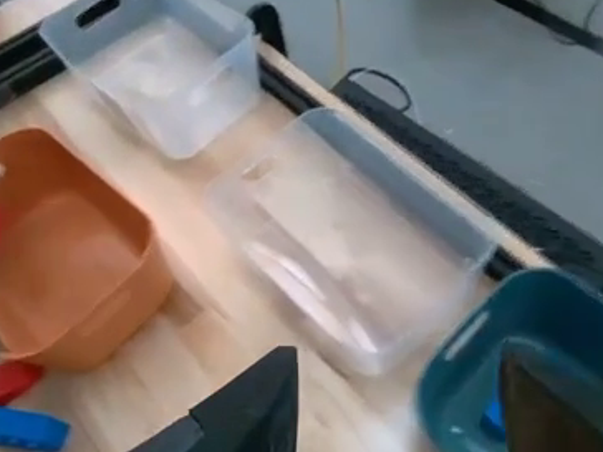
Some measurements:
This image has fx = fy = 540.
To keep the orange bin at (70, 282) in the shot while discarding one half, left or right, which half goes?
Right.
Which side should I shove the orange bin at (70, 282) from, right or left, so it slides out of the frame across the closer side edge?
Right.
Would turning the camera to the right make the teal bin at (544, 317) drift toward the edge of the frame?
No.
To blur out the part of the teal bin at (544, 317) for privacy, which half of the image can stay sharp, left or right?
Left.
